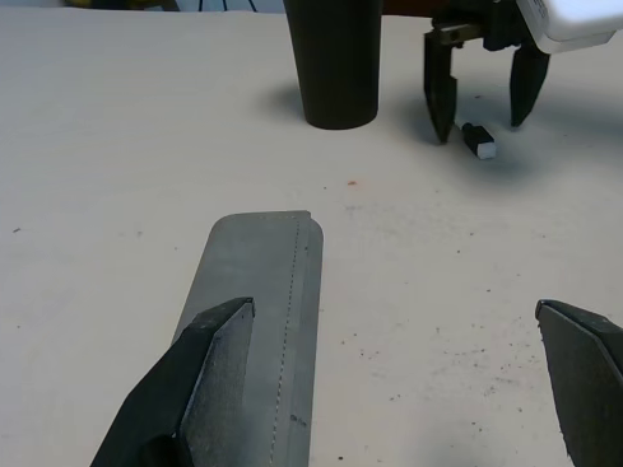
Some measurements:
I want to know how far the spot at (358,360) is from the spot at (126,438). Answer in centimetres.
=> 14.5
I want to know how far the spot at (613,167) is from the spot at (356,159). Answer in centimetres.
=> 16.9
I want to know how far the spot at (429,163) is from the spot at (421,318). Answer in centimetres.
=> 14.7
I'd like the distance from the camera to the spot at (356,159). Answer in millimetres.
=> 353
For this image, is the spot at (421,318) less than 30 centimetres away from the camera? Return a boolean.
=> true
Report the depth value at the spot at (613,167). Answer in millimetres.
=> 310
